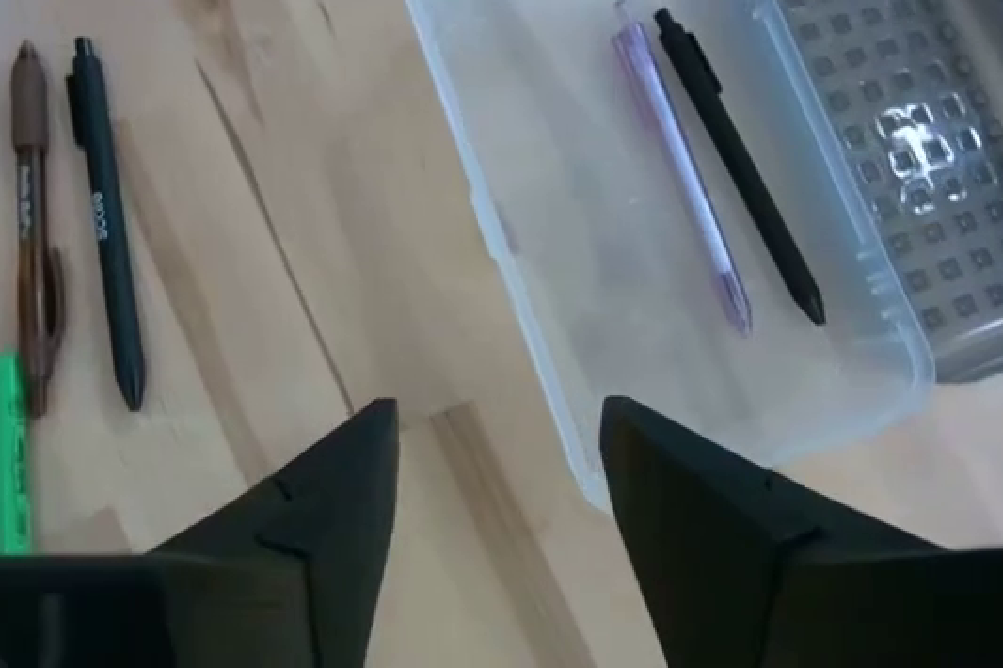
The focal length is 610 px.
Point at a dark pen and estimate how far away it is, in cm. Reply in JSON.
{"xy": [85, 81], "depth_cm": 23.0}
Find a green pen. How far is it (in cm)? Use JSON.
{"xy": [14, 508], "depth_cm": 20.3}
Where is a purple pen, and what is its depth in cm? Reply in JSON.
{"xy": [650, 91], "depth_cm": 26.0}
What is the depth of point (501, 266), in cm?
24.3
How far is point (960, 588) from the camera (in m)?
0.042
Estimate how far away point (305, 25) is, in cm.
25.0
